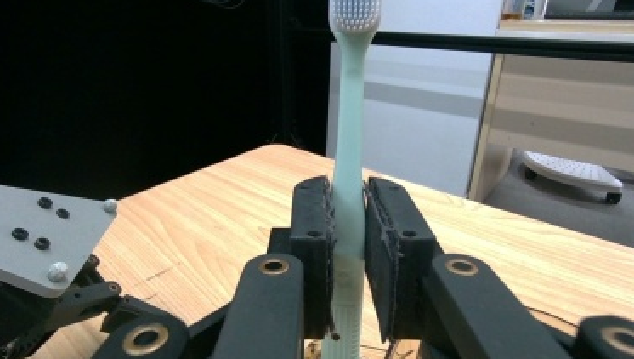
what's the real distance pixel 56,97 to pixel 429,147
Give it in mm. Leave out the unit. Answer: 1291
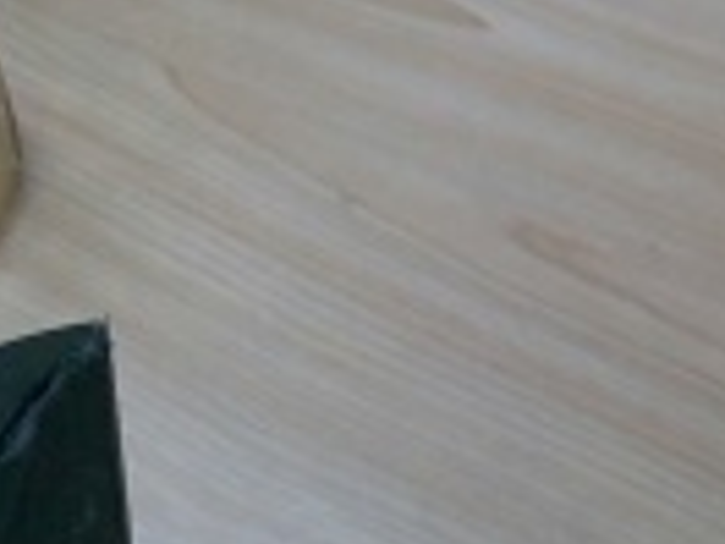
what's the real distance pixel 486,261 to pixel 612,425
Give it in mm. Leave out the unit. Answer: 46
